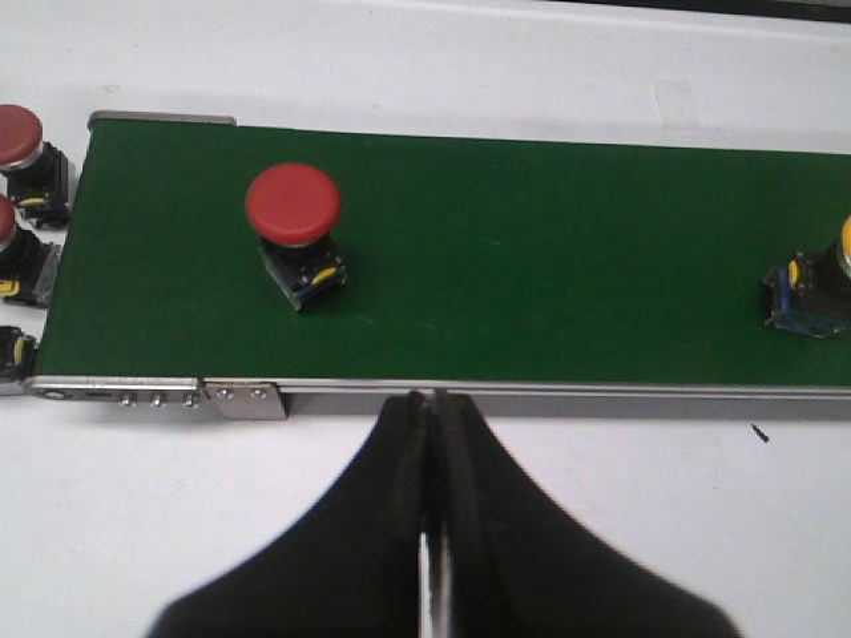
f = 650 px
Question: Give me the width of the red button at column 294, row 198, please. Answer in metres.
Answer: The red button at column 294, row 198: about 0.038 metres.

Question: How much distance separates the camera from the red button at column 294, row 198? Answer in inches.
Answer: It's roughly 10.8 inches from the lens.

